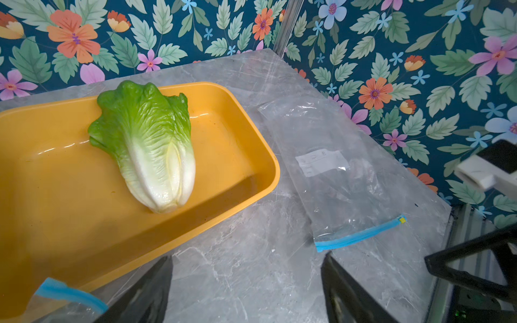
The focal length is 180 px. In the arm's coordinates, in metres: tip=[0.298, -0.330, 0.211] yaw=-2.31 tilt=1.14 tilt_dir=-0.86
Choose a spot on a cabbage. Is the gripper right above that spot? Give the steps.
Cabbage: at (140, 130)
Where the gripper would land: (215, 292)
Error right in the image ≈ -0.127 m
Error up in the image ≈ 0.163 m
Image right, in the arm's axes = (cos(yaw), sin(yaw)) = (cos(-2.31), sin(-2.31)) = (-0.674, -0.739)
Image up, in the arm's axes = (-sin(yaw), cos(yaw)) = (0.739, -0.674)
Move = error right · image right + error up · image up = -0.127 · (-0.674, -0.739) + 0.163 · (0.739, -0.674) = (0.206, -0.016) m
Target = tip + move = (0.298, -0.330) + (0.206, -0.016) = (0.504, -0.346) m
Distance to move = √(0.206² + (-0.016)²) = 0.207 m
Lined up (within 0.02 m)? 0.207 ≥ 0.02, so no
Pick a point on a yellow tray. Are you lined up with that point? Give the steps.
Yellow tray: at (79, 233)
Where the gripper would land: (215, 292)
Error right in the image ≈ -0.187 m
Error up in the image ≈ 0.058 m
Image right, in the arm's axes = (cos(yaw), sin(yaw)) = (cos(-2.31), sin(-2.31)) = (-0.674, -0.739)
Image up, in the arm's axes = (-sin(yaw), cos(yaw)) = (0.739, -0.674)
Move = error right · image right + error up · image up = -0.187 · (-0.674, -0.739) + 0.058 · (0.739, -0.674) = (0.169, 0.099) m
Target = tip + move = (0.298, -0.330) + (0.169, 0.099) = (0.467, -0.231) m
Distance to move = √(0.169² + 0.099²) = 0.196 m
Lined up (within 0.02 m)? 0.196 ≥ 0.02, so no
